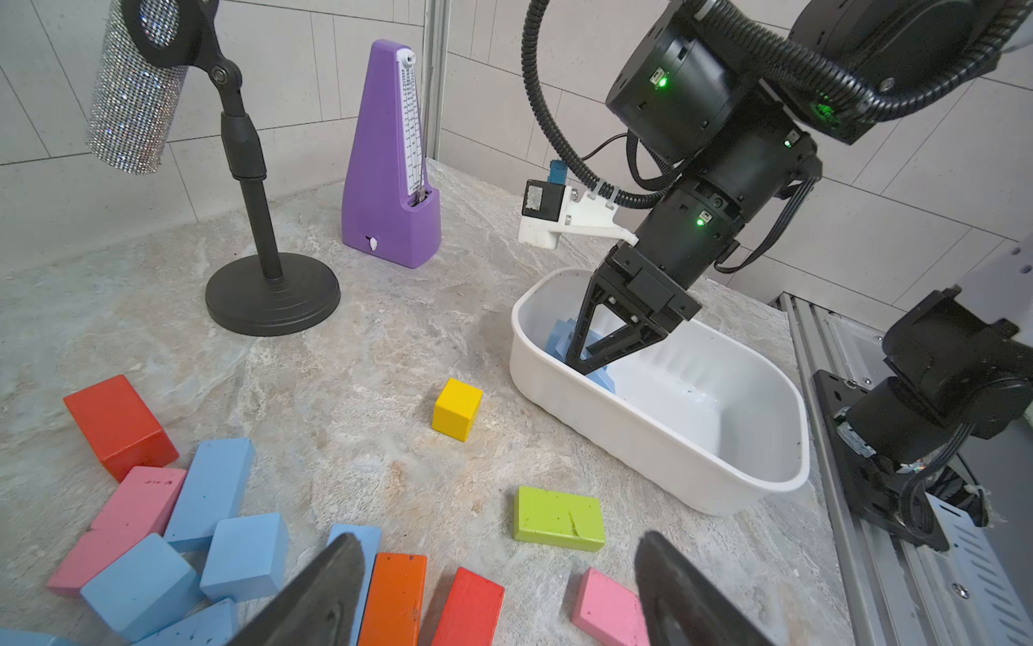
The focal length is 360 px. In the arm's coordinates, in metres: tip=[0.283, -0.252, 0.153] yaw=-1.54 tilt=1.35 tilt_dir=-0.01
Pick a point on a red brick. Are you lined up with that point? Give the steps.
Red brick: pixel (468, 609)
Spot straight below the gripper: below the image
Offset right in the image ~ 0.005 m
Offset up in the image ~ 0.021 m
Image right, in the arm's axes = (cos(yaw), sin(yaw)) = (cos(-1.54), sin(-1.54)) = (0.031, -1.000)
Image up, in the arm's axes = (-sin(yaw), cos(yaw)) = (1.000, 0.031)
Move = offset right * image right + offset up * image up = 0.005 * (0.031, -1.000) + 0.021 * (1.000, 0.031) = (0.021, -0.004) m
Goal = tip + move = (0.283, -0.252) + (0.021, -0.004) = (0.304, -0.256) m
Length of the move = sqrt(0.021**2 + (-0.004)**2) = 0.021 m
Lined up (within 0.02 m)? 0.021 >= 0.02, so no
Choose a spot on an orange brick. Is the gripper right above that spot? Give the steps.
Orange brick: pixel (394, 598)
Spot straight below the gripper: below the image
Offset right in the image ~ -0.035 m
Offset up in the image ~ 0.023 m
Image right, in the arm's axes = (cos(yaw), sin(yaw)) = (cos(-1.54), sin(-1.54)) = (0.031, -1.000)
Image up, in the arm's axes = (-sin(yaw), cos(yaw)) = (1.000, 0.031)
Move = offset right * image right + offset up * image up = -0.035 * (0.031, -1.000) + 0.023 * (1.000, 0.031) = (0.022, 0.036) m
Goal = tip + move = (0.283, -0.252) + (0.022, 0.036) = (0.305, -0.216) m
Length of the move = sqrt(0.022**2 + 0.036**2) = 0.042 m
Lined up (within 0.02 m)? 0.042 >= 0.02, so no
